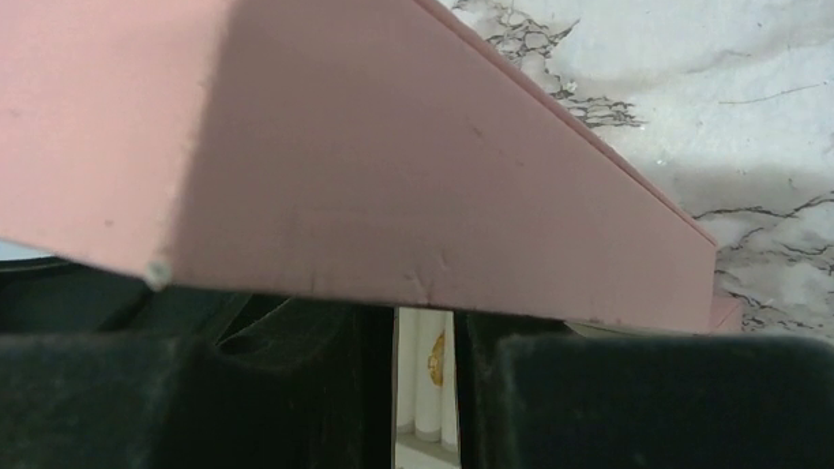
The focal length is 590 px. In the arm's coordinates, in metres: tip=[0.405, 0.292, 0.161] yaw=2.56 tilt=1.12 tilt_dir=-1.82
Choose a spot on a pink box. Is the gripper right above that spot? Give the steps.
Pink box: at (225, 113)
Where the gripper would land: (614, 233)
Error right in the picture ≈ 0.048 m, after correcting for the viewing angle (in raw pixels, the point is left of the landing spot)
Error up in the picture ≈ 0.007 m
Picture right, in the arm's axes = (cos(yaw), sin(yaw)) = (cos(2.56), sin(2.56)) = (-0.836, 0.549)
Picture up, in the arm's axes = (-sin(yaw), cos(yaw)) = (-0.549, -0.836)
Move = error right × picture right + error up × picture up = 0.048 × (-0.836, 0.549) + 0.007 × (-0.549, -0.836) = (-0.044, 0.021) m
New position = tip + move = (0.405, 0.292) + (-0.044, 0.021) = (0.361, 0.313) m
Distance to move = √((-0.044)² + 0.021²) = 0.049 m
Lined up (within 0.02 m)? 0.049 ≥ 0.02, so no
